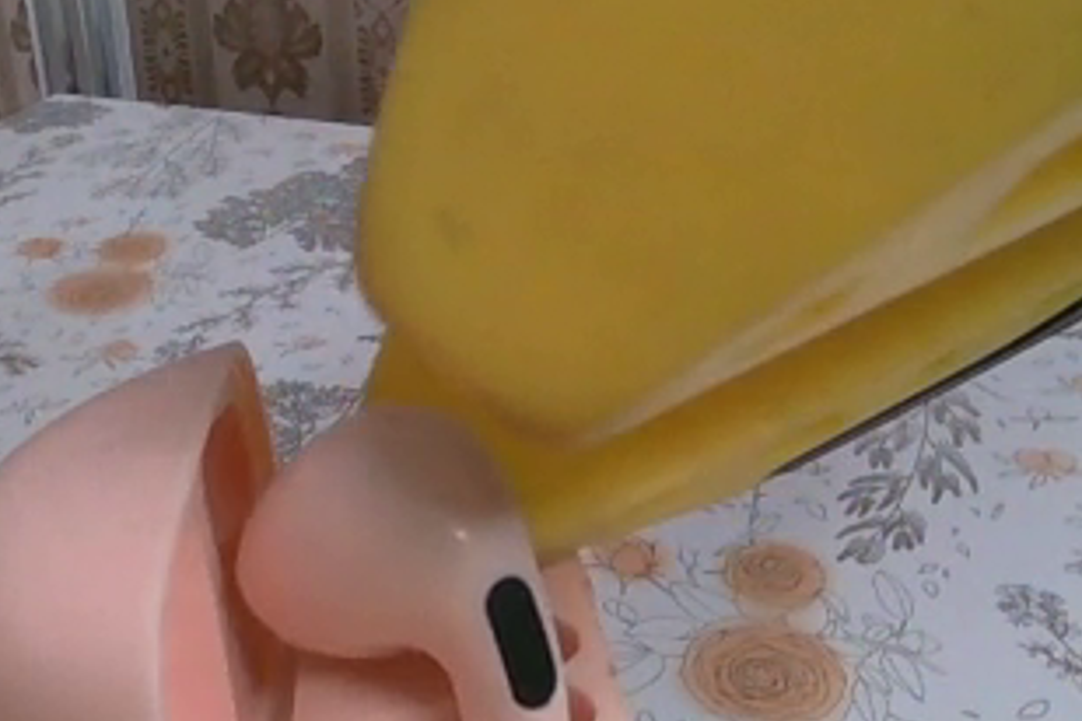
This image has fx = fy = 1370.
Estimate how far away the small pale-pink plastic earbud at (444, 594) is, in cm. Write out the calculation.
Actual size: about 2.0 cm
Opposite edges: (290, 466), (565, 694)
Apparent size = sqrt((565 - 290)^2 + (694 - 466)^2) = 357 px
Distance from the camera = focal length * actual size / apparent size = 1370 * 2.0 / 357 = 7.7 cm
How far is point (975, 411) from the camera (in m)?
0.432
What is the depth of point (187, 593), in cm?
6.7
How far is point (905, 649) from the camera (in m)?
0.333
